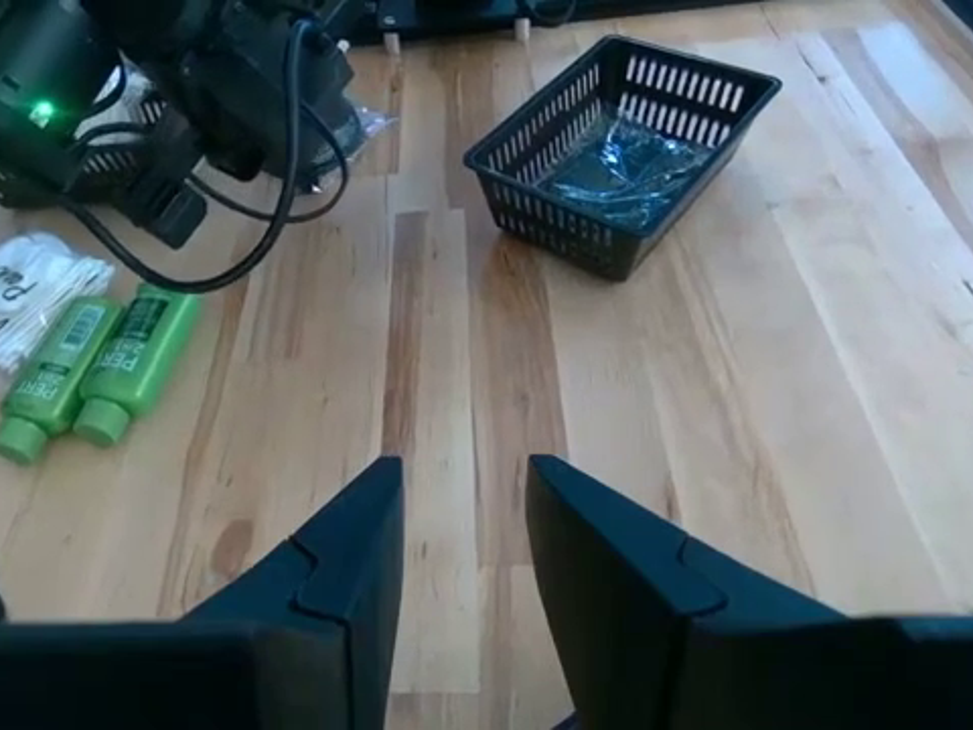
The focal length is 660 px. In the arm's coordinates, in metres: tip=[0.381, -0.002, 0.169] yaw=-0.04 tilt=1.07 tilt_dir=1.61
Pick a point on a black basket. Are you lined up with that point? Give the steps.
Black basket: pixel (694, 98)
Where the gripper would land if it went straight down: (509, 721)
Offset right in the picture ≈ 0.144 m
Offset up in the picture ≈ 0.327 m
Picture right, in the arm's axes = (cos(yaw), sin(yaw)) = (cos(-0.04), sin(-0.04)) = (0.999, -0.040)
Picture up, in the arm's axes = (-sin(yaw), cos(yaw)) = (0.040, 0.999)
Move = offset right × picture right + offset up × picture up = 0.144 × (0.999, -0.040) + 0.327 × (0.040, 0.999) = (0.157, 0.321) m
New position = tip + move = (0.381, -0.002) + (0.157, 0.321) = (0.538, 0.319) m
Length of the move = √(0.157² + 0.321²) = 0.357 m
Lined up (within 0.02 m)? 0.357 ≥ 0.02, so no
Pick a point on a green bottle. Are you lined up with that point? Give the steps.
Green bottle: pixel (41, 404)
Where the gripper would land if it went straight down: (509, 721)
Offset right in the picture ≈ -0.220 m
Offset up in the picture ≈ 0.140 m
Picture right, in the arm's axes = (cos(yaw), sin(yaw)) = (cos(-0.04), sin(-0.04)) = (0.999, -0.040)
Picture up, in the arm's axes = (-sin(yaw), cos(yaw)) = (0.040, 0.999)
Move = offset right × picture right + offset up × picture up = -0.220 × (0.999, -0.040) + 0.140 × (0.040, 0.999) = (-0.214, 0.149) m
New position = tip + move = (0.381, -0.002) + (-0.214, 0.149) = (0.167, 0.147) m
Length of the move = √((-0.214)² + 0.149²) = 0.261 m
Lined up (within 0.02 m)? 0.261 ≥ 0.02, so no
